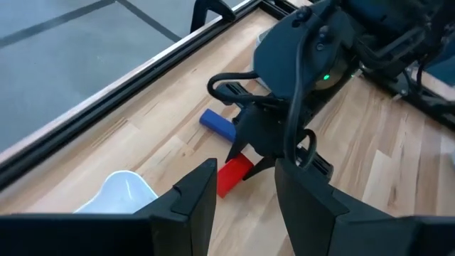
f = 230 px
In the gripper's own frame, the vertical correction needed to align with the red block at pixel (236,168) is 4.2 in down.
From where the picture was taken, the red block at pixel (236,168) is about 12.9 in away.
